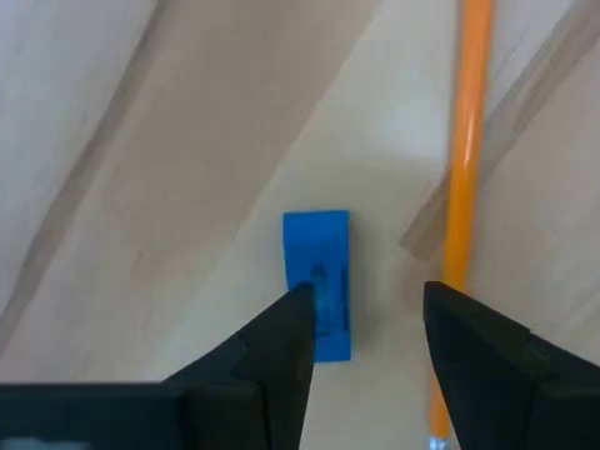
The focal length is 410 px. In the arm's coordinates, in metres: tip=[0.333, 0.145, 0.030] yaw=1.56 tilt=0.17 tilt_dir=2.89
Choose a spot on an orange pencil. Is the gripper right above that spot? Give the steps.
Orange pencil: at (456, 258)
Going straight down, the gripper lands at: (361, 272)
Offset right in the picture ≈ 0.030 m
Offset up in the picture ≈ 0.006 m
Picture right, in the arm's axes = (cos(yaw), sin(yaw)) = (cos(1.56), sin(1.56)) = (0.011, 1.000)
Picture up, in the arm's axes = (-sin(yaw), cos(yaw)) = (-1.000, 0.011)
Move = offset right * picture right + offset up * picture up = 0.030 * (0.011, 1.000) + 0.006 * (-1.000, 0.011) = (-0.006, 0.030) m
New position = tip + move = (0.333, 0.145) + (-0.006, 0.030) = (0.327, 0.175) m
Distance to move = sqrt((-0.006)^2 + 0.030^2) = 0.031 m
Lined up (within 0.02 m)? 0.031 >= 0.02, so no
